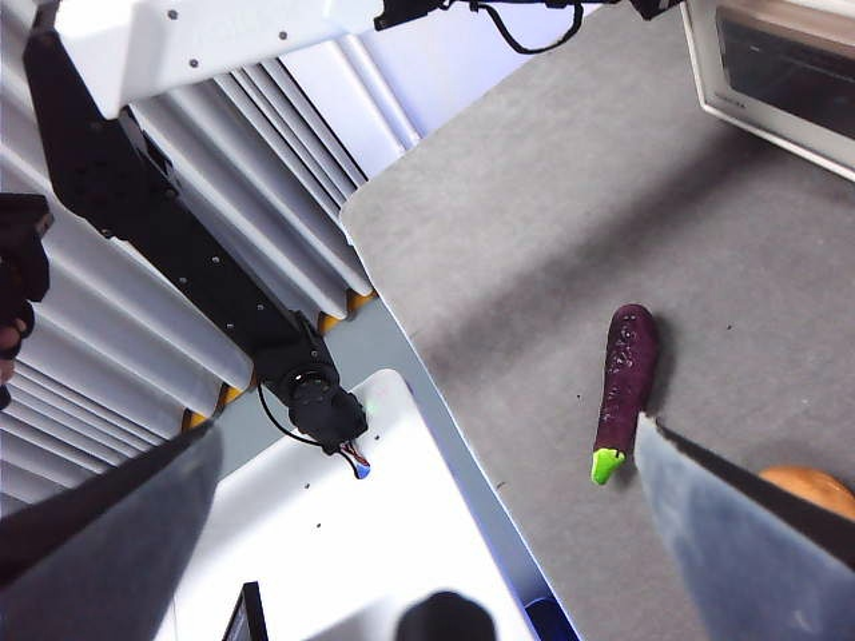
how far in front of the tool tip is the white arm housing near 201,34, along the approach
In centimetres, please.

About 28.1 centimetres.

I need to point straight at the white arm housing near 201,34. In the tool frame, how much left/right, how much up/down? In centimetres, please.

Move 14.0 centimetres to the left and 10.0 centimetres up.

